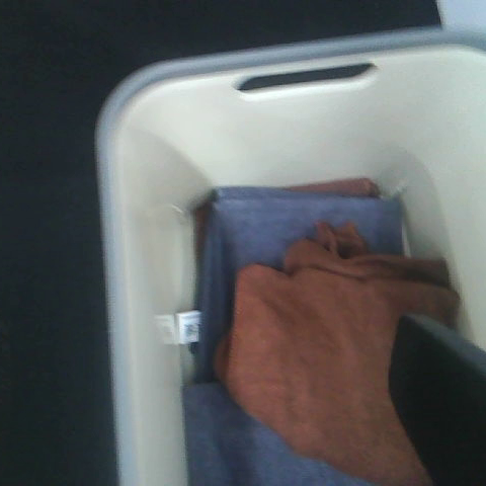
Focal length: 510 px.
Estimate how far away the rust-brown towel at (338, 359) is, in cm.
33.9
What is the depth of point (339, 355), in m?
0.332
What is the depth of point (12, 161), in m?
0.484
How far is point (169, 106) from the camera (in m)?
0.297
